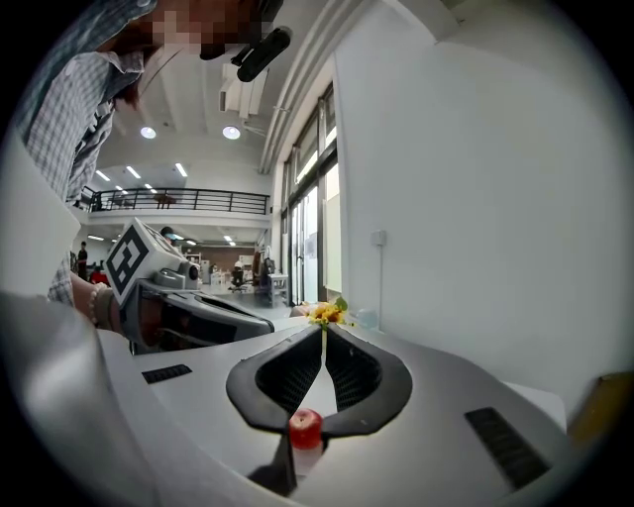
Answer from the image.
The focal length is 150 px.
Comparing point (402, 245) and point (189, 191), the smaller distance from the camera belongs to point (402, 245).
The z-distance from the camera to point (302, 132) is 136.6 inches.
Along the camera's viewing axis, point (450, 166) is 18.3 inches out.
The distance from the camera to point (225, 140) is 165.1 inches.
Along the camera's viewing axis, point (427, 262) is 23.1 inches out.
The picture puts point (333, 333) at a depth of 3.8 inches.
